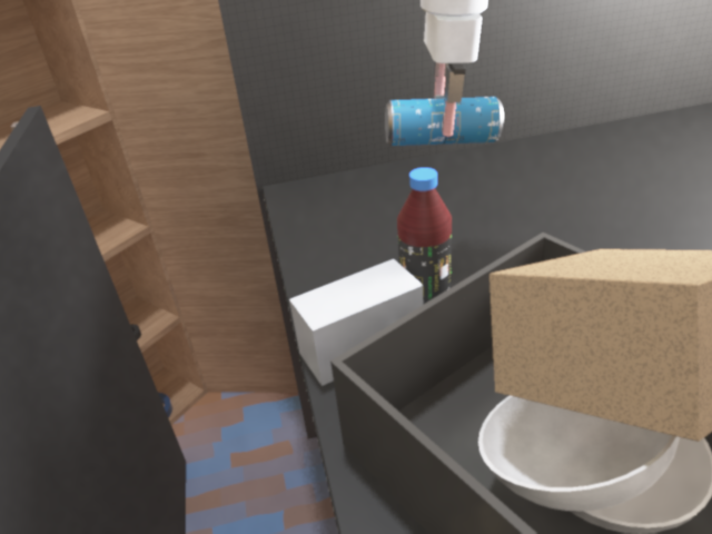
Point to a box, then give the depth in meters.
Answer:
(352, 313), 0.632 meters

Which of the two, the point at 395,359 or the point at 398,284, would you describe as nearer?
the point at 395,359

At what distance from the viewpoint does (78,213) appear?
1012 millimetres

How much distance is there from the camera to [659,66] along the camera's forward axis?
1.135 meters

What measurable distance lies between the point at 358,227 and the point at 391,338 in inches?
15.73

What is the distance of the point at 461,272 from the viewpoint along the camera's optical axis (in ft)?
2.686

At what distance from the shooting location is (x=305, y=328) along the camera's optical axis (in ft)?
2.104

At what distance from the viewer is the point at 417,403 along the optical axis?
0.631 m

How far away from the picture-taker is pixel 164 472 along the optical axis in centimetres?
123.8

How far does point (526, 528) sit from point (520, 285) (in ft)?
0.554

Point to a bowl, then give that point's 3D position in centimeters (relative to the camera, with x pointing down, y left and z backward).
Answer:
(571, 455), at (16.0, -18.3, -50.2)

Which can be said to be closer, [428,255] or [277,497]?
[428,255]

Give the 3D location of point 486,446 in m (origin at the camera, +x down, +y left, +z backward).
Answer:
(0.151, -0.109, -0.493)

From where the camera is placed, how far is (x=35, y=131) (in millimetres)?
880

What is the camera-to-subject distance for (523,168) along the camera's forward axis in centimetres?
104.9

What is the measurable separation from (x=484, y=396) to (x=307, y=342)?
20.1 centimetres

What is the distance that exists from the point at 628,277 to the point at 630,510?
0.241 metres

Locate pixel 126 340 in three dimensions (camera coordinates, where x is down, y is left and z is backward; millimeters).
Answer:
(149, 460, -1152)

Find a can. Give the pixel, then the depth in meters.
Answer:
(428, 121), 0.681 meters

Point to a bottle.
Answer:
(425, 235)
